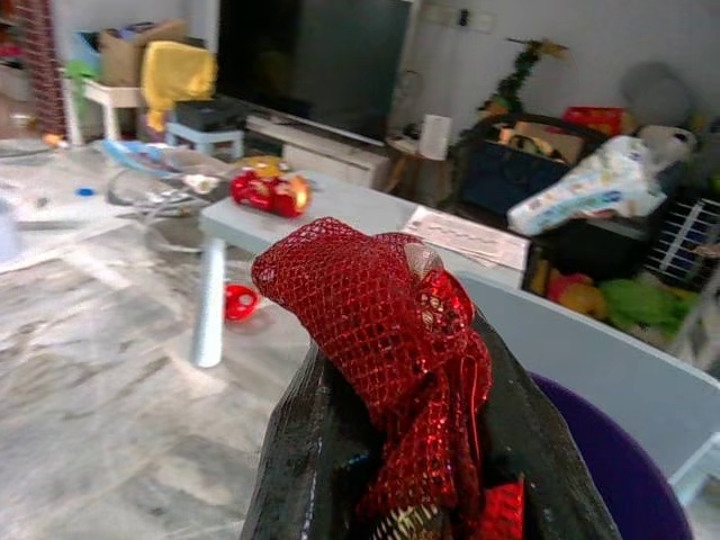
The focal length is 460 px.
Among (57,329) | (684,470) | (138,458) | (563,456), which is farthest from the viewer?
(57,329)

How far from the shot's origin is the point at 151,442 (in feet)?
3.361

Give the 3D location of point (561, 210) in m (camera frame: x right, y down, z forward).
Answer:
(0.602, -0.184, 1.398)

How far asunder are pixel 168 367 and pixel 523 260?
962 mm

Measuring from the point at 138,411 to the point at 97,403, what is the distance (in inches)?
3.94

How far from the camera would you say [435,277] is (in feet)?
0.234

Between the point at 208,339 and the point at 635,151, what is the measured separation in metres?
1.324

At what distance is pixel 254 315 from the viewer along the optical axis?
1.469 m

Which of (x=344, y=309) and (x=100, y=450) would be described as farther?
(x=100, y=450)

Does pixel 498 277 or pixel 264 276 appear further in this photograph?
pixel 498 277

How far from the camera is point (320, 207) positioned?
46.24 inches

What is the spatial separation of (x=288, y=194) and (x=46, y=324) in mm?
818

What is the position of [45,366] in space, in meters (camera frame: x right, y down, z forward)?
(-0.803, 0.238, 1.155)

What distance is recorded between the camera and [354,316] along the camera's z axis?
0.063 m

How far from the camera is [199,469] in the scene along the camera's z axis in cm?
99.1

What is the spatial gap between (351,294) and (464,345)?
17 mm

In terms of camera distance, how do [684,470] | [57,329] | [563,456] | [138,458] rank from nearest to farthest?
[563,456] < [684,470] < [138,458] < [57,329]

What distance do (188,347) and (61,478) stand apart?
1.443ft

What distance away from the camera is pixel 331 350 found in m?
0.065

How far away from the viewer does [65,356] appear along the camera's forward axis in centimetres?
119.6

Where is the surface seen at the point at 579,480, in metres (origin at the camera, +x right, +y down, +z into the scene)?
(0.027, 0.026, 0.058)

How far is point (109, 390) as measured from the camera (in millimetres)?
1125
